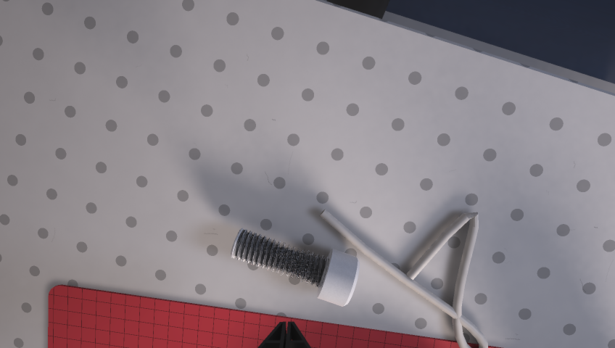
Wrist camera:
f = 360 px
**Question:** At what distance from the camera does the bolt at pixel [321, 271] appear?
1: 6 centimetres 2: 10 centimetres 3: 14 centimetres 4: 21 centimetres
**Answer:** 4

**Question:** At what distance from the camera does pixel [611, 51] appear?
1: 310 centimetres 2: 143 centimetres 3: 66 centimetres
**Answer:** 3

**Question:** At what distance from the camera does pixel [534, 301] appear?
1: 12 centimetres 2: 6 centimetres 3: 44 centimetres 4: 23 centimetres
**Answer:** 4

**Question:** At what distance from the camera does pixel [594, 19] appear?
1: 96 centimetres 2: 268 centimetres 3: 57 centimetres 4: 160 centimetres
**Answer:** 3

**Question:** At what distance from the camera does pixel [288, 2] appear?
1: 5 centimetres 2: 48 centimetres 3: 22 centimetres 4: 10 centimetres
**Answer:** 3

